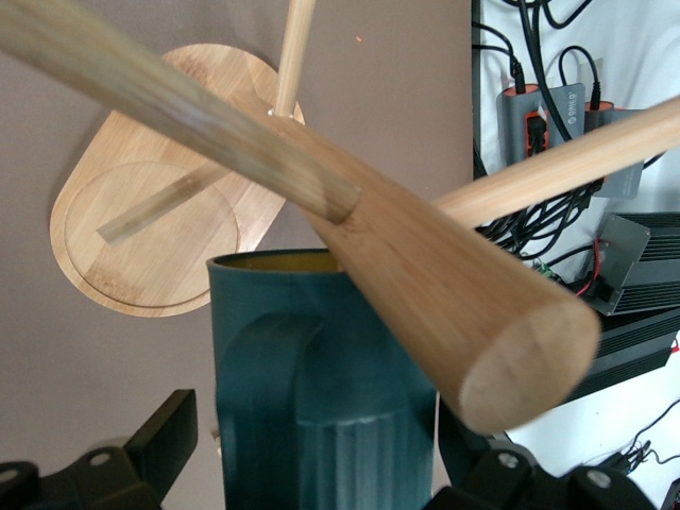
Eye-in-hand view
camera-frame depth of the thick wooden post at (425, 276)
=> 67 millimetres.
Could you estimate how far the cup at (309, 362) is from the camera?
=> 102 millimetres.
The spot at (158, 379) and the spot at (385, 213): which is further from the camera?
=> The spot at (158, 379).
